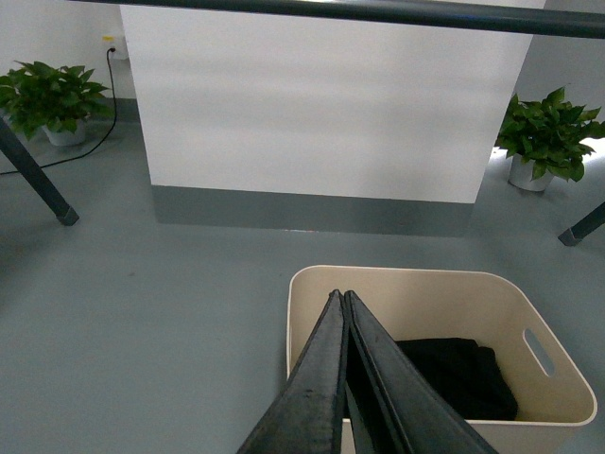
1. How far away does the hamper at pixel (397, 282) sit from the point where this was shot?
approx. 61.3 cm
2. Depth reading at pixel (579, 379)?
approx. 46.2 cm
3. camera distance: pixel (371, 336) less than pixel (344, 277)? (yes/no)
yes
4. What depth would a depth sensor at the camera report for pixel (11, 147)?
approx. 84.5 cm
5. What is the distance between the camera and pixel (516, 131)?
approx. 136.2 cm
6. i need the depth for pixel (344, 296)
approx. 9.3 cm
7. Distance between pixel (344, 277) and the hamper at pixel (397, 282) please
approx. 8.7 cm
